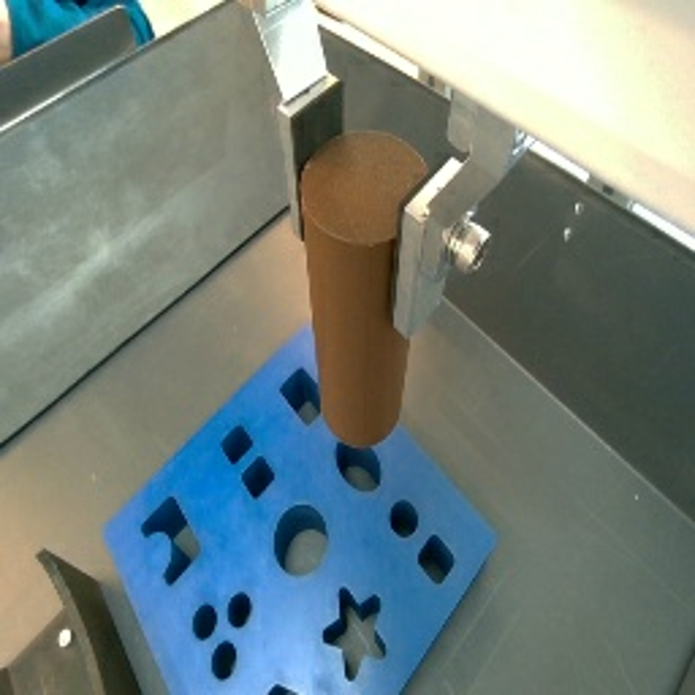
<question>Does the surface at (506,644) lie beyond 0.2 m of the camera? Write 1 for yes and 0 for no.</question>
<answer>1</answer>
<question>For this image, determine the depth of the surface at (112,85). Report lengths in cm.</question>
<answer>47.3</answer>
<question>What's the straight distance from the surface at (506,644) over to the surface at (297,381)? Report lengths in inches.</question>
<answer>9.7</answer>
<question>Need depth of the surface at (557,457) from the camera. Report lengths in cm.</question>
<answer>40.2</answer>
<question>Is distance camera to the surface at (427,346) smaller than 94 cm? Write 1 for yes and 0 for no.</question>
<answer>1</answer>
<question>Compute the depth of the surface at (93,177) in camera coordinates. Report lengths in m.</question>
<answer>0.480</answer>
